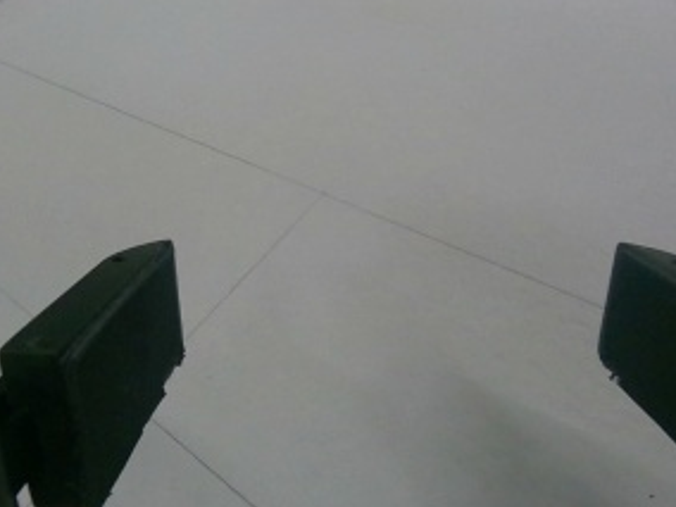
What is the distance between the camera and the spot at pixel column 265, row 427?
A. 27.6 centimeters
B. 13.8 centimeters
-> B. 13.8 centimeters
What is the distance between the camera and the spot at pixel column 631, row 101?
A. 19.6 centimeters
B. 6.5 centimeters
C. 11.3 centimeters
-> A. 19.6 centimeters
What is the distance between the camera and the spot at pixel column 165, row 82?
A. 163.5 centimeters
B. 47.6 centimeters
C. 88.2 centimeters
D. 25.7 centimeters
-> D. 25.7 centimeters
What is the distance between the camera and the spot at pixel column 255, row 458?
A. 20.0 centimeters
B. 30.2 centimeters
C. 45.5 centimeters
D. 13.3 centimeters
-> D. 13.3 centimeters
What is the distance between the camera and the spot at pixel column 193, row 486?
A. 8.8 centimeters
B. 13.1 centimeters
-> B. 13.1 centimeters
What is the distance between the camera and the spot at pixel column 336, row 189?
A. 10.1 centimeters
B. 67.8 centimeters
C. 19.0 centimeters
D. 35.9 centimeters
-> C. 19.0 centimeters
